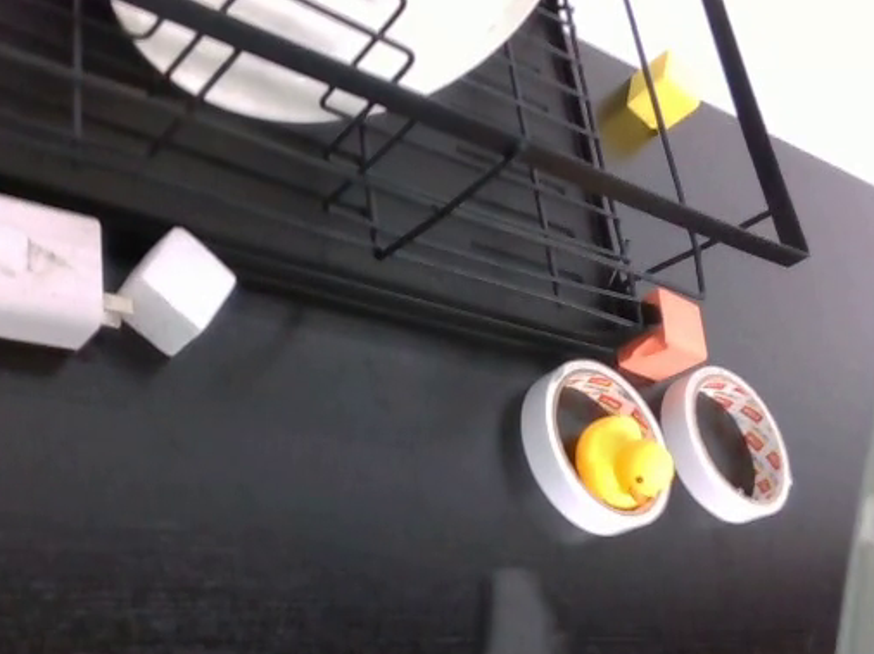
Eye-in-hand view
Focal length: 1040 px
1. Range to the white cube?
Approximately 42.9 centimetres.
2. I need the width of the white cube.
Approximately 3.8 centimetres.
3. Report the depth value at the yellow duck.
Approximately 54.5 centimetres.
